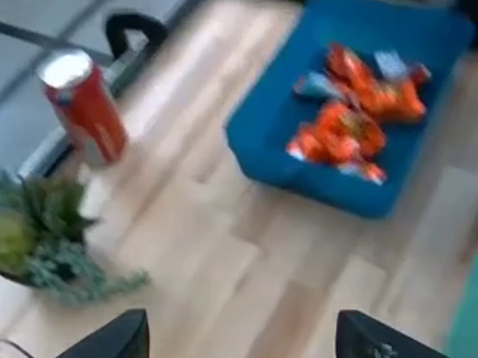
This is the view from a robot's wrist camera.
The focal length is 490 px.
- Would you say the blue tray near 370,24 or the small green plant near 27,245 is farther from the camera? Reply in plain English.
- Of the blue tray near 370,24 and the small green plant near 27,245, the more remote from the camera is the blue tray.
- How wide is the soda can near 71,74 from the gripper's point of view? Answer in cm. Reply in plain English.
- The physical width of the soda can near 71,74 comes out to 6.1 cm.
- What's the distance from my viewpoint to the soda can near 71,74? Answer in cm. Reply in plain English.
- The soda can near 71,74 has a depth from the camera of 50.2 cm.
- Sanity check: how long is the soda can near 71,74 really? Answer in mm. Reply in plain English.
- At full length, the soda can near 71,74 measures close to 131 mm.
